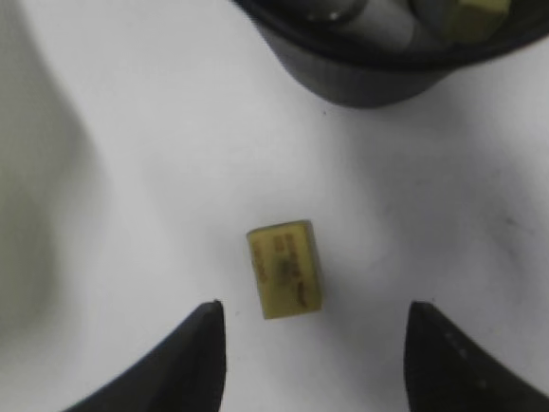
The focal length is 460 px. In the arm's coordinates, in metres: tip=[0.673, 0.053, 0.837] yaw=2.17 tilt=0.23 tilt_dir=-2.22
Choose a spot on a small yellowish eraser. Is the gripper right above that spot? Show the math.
Small yellowish eraser: at (283, 249)
Going straight down, the gripper lands at: (321, 288)
Gap right in the image: about -0.013 m
Gap up in the image: about 0.014 m
Image right, in the arm's axes = (cos(yaw), sin(yaw)) = (cos(2.17), sin(2.17)) = (-0.564, 0.826)
Image up, in the arm's axes = (-sin(yaw), cos(yaw)) = (-0.826, -0.564)
Move = gap right * image right + gap up * image up = -0.013 * (-0.564, 0.826) + 0.014 * (-0.826, -0.564) = (-0.004, -0.019) m
Target = tip + move = (0.673, 0.053) + (-0.004, -0.019) = (0.669, 0.034) m
Distance to move = sqrt((-0.004)^2 + (-0.019)^2) = 0.019 m
Lined up (within 0.02 m)? 0.019 < 0.02, so yes
